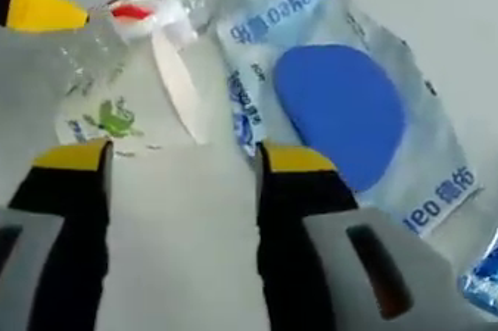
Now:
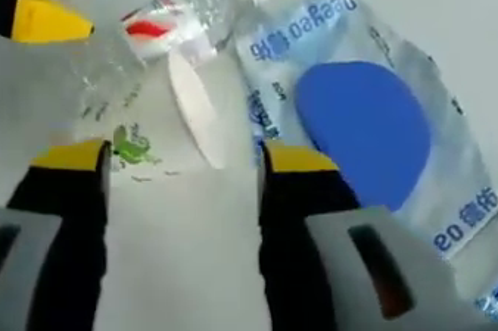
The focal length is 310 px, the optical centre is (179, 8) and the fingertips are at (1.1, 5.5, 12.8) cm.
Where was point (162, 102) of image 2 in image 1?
[146, 79]
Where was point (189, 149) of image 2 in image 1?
[173, 125]
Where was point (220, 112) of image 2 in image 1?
[202, 91]
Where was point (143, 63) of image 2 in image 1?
[127, 44]
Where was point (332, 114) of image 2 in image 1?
[309, 94]
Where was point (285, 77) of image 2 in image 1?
[264, 59]
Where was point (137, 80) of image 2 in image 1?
[122, 59]
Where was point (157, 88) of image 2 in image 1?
[140, 66]
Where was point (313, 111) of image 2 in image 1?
[290, 91]
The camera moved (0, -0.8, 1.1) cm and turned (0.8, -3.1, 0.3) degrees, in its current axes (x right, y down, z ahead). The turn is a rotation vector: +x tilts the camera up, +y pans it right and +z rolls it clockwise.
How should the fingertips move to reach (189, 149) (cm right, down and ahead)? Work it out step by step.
Same point in image 1: (173, 125)
Lens distortion: too large to triangulate
Estimated depth ~ 14.2 cm
Right of the camera ~ 0.5 cm
Down from the camera ~ 7.0 cm
From the fingertips = (right, down, depth) - fingertips = (0.5, 7.0, 14.2) - (1.1, 5.5, 12.8) = (-0.6, 1.5, 1.4) cm
Is that point where the fingertips would close? maybe
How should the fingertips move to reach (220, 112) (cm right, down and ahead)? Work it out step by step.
Same point in image 1: (202, 91)
Lens distortion: too large to triangulate
Estimated depth ~ 20.6 cm
Right of the camera ~ 2.8 cm
Down from the camera ~ 7.2 cm
From the fingertips = (right, down, depth) - fingertips = (2.8, 7.2, 20.6) - (1.1, 5.5, 12.8) = (1.7, 1.7, 7.8) cm
Is that point where the fingertips would close? no
